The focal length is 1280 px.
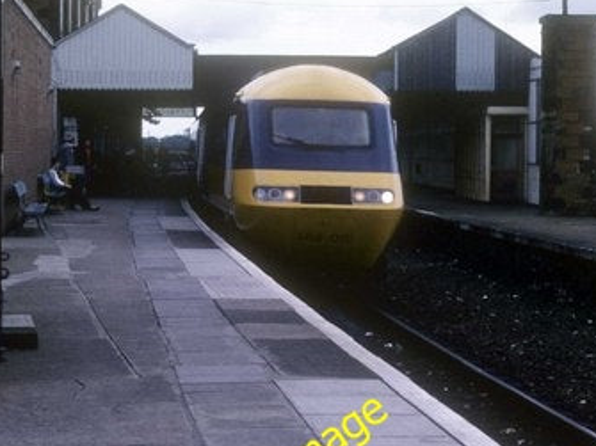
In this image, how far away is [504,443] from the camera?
9431 mm

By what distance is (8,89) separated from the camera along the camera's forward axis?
2051 centimetres

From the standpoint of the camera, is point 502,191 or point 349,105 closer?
point 349,105

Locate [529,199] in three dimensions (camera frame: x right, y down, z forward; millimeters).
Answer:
(6675, -671, 36910)

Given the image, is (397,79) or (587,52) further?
(397,79)

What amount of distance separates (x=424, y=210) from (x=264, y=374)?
23.7 metres

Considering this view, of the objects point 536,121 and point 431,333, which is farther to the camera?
point 536,121

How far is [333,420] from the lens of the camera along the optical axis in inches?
307

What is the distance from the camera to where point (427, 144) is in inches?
1956

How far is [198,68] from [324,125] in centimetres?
2683

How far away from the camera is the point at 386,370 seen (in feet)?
31.6

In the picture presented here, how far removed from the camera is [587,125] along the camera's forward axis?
2938 cm

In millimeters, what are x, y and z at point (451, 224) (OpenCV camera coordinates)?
(3136, 35, 26201)

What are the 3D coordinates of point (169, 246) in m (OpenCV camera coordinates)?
(-2.04, 0.37, 20.35)

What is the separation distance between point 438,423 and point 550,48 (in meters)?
23.0

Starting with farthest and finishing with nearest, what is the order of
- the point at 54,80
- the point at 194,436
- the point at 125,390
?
the point at 54,80
the point at 125,390
the point at 194,436

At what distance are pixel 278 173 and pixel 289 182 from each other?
0.20 m

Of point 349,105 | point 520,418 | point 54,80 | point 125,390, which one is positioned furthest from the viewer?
point 54,80

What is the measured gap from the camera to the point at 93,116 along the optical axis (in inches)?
1996

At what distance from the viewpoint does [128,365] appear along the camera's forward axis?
31.6 ft

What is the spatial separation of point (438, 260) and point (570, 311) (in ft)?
26.7

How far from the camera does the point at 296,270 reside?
20531 millimetres

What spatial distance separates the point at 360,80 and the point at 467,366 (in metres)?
7.39
